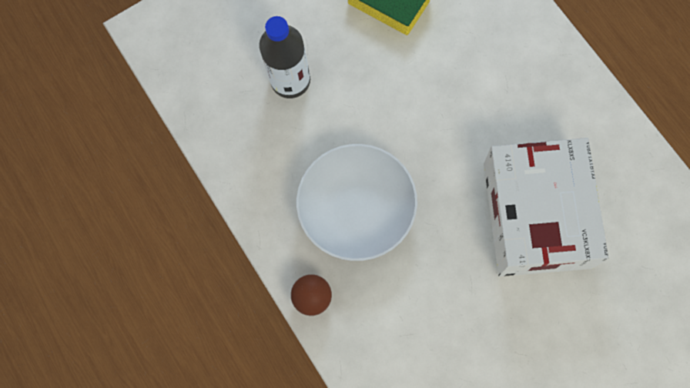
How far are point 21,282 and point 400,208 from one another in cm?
125.4

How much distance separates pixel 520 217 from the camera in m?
1.049

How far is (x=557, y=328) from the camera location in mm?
1090

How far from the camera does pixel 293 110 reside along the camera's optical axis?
1.189m

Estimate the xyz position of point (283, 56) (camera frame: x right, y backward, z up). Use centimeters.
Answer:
(-8.3, -106.7, 18.5)

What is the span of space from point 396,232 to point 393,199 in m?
0.053

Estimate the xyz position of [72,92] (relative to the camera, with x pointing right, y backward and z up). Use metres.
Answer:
(-0.731, -2.120, 0.271)

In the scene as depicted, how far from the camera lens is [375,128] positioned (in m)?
1.176

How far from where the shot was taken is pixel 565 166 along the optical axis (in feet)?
3.495

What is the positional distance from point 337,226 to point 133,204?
1.043 m

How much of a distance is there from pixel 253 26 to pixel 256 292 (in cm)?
89.2

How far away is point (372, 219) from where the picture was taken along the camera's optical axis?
1.136 m

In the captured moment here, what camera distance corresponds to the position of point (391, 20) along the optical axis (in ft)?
3.919

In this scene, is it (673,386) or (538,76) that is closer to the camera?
(673,386)

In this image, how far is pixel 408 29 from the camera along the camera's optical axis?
3.921 ft

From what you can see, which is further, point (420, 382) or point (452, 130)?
point (452, 130)

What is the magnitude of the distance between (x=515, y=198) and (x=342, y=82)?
0.322 m

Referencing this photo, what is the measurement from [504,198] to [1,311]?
1.437 meters

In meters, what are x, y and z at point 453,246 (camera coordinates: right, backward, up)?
(0.155, -1.125, -0.075)

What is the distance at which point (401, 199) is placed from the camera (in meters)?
1.130

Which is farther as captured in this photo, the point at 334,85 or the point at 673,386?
the point at 334,85
